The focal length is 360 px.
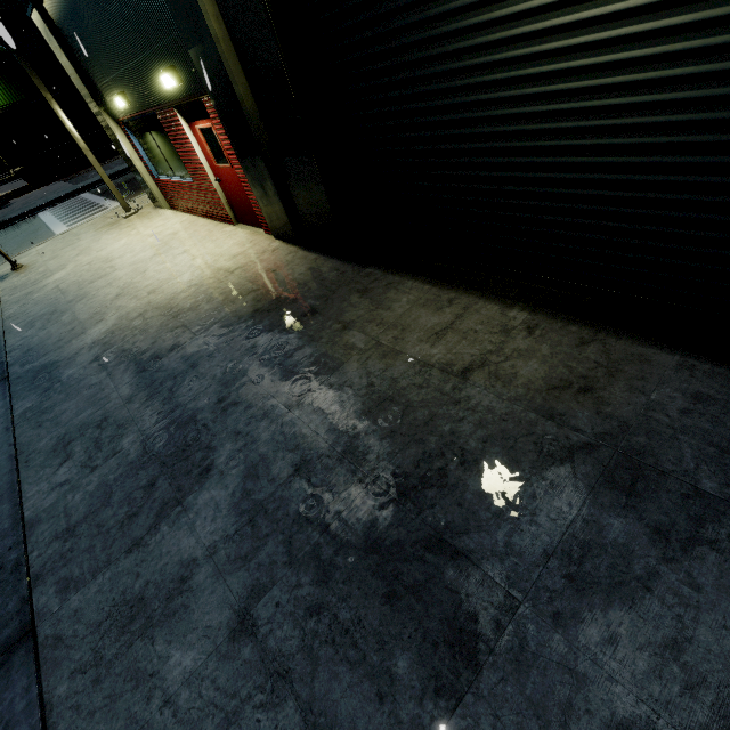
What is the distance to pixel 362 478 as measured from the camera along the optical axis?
9.68ft

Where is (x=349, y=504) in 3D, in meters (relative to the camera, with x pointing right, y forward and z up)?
(-0.12, 2.82, -1.08)

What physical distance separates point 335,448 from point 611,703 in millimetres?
2243

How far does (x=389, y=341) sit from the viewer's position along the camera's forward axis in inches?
161

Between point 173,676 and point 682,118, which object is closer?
point 173,676

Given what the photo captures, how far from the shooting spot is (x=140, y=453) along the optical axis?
386 cm

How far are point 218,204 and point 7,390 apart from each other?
5688 mm

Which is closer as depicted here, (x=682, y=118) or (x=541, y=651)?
(x=541, y=651)

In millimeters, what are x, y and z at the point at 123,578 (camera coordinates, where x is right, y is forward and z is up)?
(-1903, 2879, -1687)

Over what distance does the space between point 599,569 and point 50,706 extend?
356 cm

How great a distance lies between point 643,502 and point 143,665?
340 cm

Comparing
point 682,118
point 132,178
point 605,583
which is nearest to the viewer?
point 605,583

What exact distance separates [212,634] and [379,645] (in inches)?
44.7

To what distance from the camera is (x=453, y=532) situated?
8.12 feet

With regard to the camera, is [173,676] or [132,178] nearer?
[173,676]

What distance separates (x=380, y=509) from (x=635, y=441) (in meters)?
1.88

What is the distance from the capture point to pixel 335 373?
394 cm

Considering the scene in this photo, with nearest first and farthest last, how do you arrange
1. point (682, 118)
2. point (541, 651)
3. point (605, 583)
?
point (541, 651)
point (605, 583)
point (682, 118)

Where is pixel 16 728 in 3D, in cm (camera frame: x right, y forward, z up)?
(-221, 231, -230)

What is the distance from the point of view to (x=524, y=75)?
3.08 metres

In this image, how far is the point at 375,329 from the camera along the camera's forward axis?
170 inches

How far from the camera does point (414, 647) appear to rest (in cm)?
209

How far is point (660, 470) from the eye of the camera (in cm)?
240
